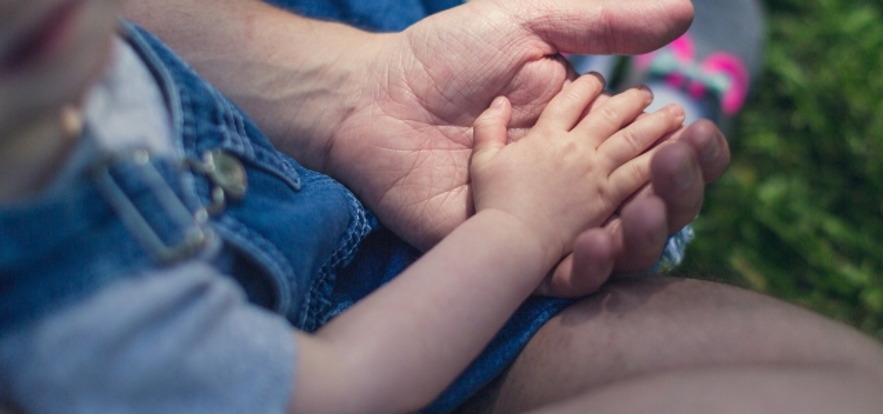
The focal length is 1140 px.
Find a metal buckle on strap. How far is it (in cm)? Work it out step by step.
Location: (166, 203)
Edges: (102, 162), (197, 250)
Size in the image = sqrt((197 - 102)^2 + (250 - 162)^2) = 129 px
Real size: about 4.2 cm
Depth = focal length * real size / size in the image = 1140 * 4.2 / 129 = 37.1 cm
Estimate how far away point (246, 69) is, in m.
0.521
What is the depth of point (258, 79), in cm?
52.2
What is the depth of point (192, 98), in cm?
40.9
